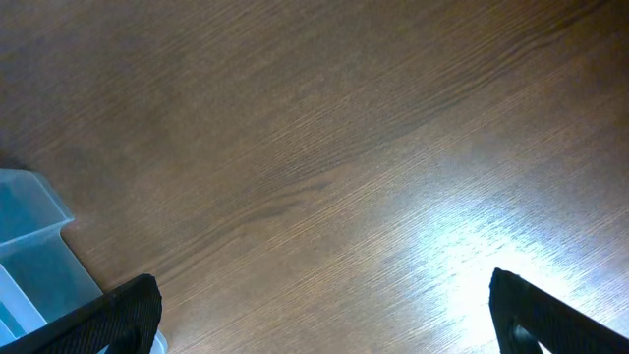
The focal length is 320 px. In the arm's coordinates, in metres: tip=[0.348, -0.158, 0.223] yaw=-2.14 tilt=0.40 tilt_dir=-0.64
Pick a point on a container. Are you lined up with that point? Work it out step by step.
Container: pixel (49, 286)
Going straight down, the gripper lands at: (306, 203)
Gap right in the image: about -0.225 m
Gap up in the image: about -0.069 m
Image right, in the arm's axes = (cos(yaw), sin(yaw)) = (cos(-2.14), sin(-2.14)) = (-0.539, -0.842)
Image up, in the arm's axes = (-sin(yaw), cos(yaw)) = (0.842, -0.539)
Move = gap right * image right + gap up * image up = -0.225 * (-0.539, -0.842) + (-0.069) * (0.842, -0.539) = (0.063, 0.227) m
Goal = tip + move = (0.348, -0.158) + (0.063, 0.227) = (0.411, 0.069) m
Distance to move = sqrt(0.063^2 + 0.227^2) = 0.236 m
Lined up (within 0.02 m)? 0.236 >= 0.02, so no
